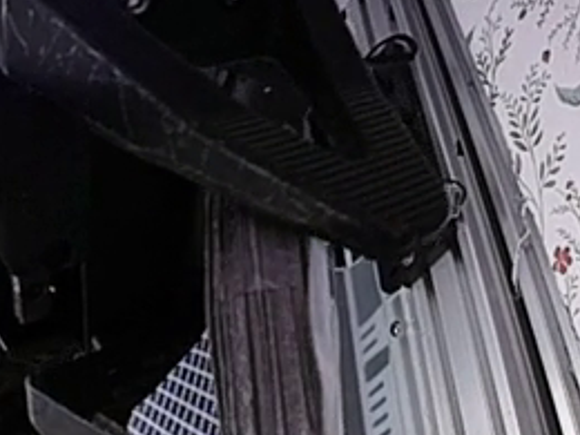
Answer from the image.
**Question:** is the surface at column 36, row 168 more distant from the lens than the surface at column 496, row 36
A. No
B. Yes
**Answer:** A

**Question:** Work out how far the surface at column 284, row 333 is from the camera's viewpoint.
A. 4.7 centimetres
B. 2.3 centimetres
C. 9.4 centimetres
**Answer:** C

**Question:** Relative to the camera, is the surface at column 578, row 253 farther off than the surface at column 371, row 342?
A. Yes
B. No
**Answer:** B

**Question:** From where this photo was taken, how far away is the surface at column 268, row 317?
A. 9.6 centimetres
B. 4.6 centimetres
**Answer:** A

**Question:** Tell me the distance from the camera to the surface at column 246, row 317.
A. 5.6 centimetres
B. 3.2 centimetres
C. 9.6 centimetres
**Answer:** C

